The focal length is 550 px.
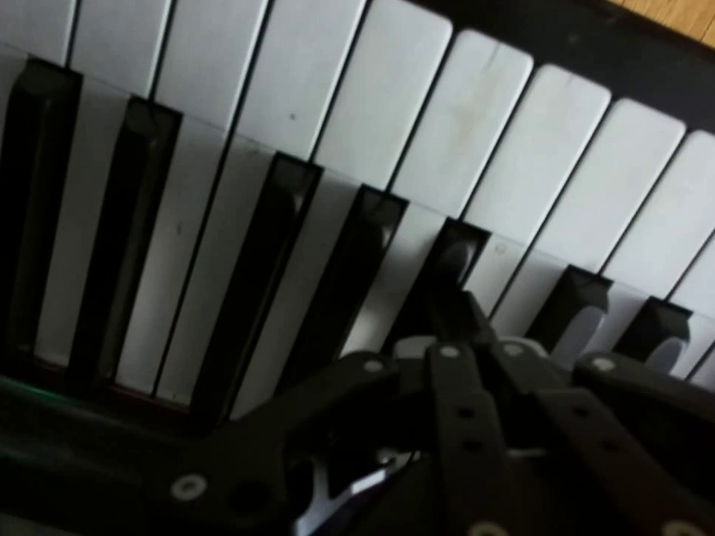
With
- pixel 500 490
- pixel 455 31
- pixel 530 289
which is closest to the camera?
pixel 500 490

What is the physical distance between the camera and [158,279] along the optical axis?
174mm

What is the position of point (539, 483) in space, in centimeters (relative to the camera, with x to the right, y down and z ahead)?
(2.9, 3.5, 8.9)

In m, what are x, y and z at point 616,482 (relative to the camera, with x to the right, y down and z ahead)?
(0.037, 0.030, 0.078)

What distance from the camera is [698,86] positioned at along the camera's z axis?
158 millimetres

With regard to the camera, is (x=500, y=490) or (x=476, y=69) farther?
(x=476, y=69)

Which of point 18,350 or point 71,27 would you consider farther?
point 18,350

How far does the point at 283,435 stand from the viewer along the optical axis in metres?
0.096

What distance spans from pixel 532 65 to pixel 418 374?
9.0 centimetres

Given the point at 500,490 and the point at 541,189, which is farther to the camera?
the point at 541,189

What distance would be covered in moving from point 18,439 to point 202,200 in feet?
0.298

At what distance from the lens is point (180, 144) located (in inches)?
6.18

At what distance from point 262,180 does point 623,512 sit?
0.123 metres

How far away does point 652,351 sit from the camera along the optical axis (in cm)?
16.7

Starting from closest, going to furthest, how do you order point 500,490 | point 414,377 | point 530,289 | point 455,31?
point 500,490 → point 414,377 → point 455,31 → point 530,289

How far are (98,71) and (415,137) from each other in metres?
0.089

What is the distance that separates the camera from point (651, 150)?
155mm

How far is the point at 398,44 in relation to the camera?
0.478ft

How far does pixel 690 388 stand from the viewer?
11.3 centimetres

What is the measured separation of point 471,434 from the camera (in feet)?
0.300

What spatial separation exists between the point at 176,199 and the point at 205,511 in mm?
105

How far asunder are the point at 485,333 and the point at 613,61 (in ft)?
0.279

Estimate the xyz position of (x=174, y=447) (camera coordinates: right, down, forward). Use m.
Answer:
(-0.061, 0.060, 0.180)
